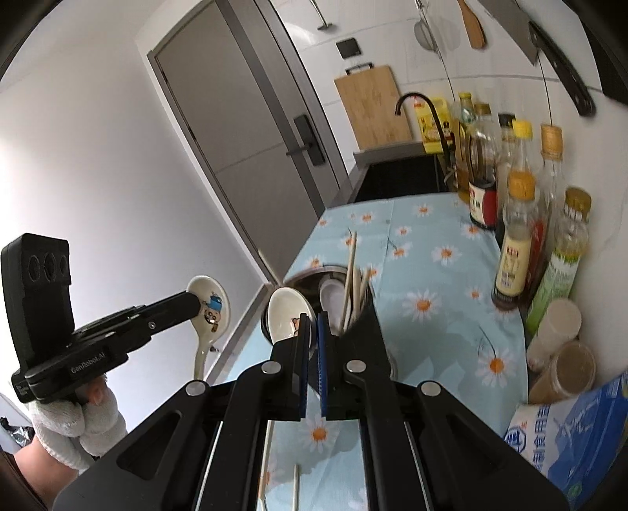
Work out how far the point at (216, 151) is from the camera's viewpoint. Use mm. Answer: About 1342 mm.
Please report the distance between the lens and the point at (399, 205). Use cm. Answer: About 61.8 cm.
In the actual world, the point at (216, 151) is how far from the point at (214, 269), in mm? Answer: About 805 mm.
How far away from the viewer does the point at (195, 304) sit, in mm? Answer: About 157 mm.
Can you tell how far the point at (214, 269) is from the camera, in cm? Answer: About 161.5 cm.
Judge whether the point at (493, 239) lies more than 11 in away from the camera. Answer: Yes.
